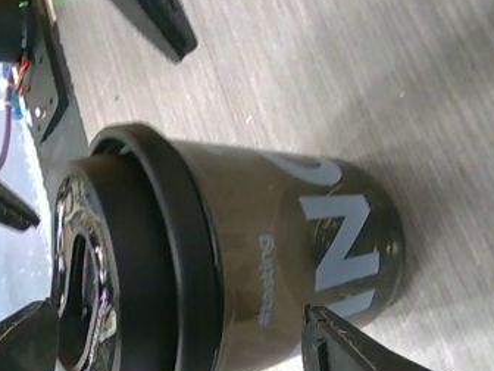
tool tip to the cup - 2.0 centimeters
